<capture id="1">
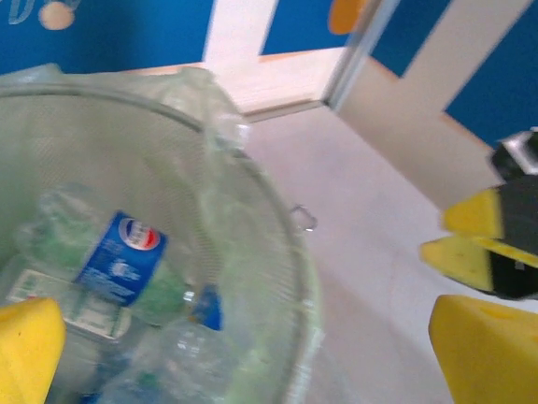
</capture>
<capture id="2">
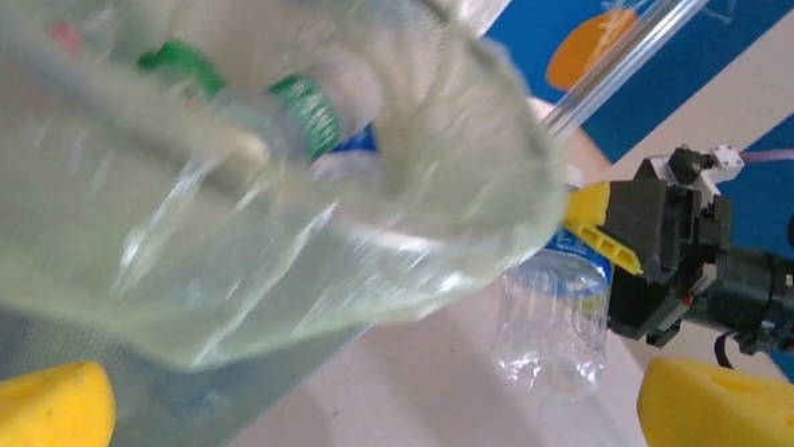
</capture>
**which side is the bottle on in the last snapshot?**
Right.

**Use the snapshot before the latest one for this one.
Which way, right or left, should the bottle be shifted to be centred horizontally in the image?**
Right.

